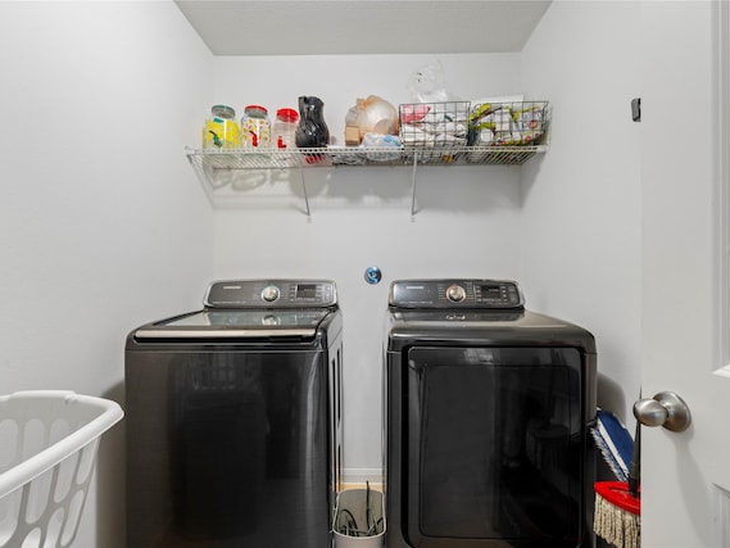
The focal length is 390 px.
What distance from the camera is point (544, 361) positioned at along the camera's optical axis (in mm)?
1245

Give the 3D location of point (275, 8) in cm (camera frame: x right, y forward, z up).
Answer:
(-41, 178, 121)

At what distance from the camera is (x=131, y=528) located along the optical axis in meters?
1.28

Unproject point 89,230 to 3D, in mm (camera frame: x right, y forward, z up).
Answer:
(-873, 1239, 138)

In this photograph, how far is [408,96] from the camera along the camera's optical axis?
209 cm

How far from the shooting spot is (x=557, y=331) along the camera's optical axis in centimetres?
126

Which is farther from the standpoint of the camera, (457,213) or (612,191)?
(457,213)

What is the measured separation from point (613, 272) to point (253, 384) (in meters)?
1.25

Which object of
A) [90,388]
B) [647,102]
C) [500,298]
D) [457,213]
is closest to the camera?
[647,102]

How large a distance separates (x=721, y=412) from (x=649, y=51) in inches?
25.3

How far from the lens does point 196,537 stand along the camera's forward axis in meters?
1.27

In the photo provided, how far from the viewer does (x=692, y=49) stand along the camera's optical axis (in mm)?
636

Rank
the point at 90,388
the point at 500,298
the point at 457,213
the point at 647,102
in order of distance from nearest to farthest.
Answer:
1. the point at 647,102
2. the point at 90,388
3. the point at 500,298
4. the point at 457,213

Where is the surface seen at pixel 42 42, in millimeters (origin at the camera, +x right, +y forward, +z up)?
(-872, 1061, 626)

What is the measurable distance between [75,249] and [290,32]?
1.46 metres

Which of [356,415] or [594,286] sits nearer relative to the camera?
[594,286]

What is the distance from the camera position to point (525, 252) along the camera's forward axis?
2104 mm

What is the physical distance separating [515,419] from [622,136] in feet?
3.21

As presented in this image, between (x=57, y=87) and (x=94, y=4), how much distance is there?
35 centimetres

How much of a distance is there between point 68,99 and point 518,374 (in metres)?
1.60

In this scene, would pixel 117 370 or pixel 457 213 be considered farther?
pixel 457 213

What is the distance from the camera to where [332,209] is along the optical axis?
7.10 feet

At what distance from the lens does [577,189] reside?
5.05 feet
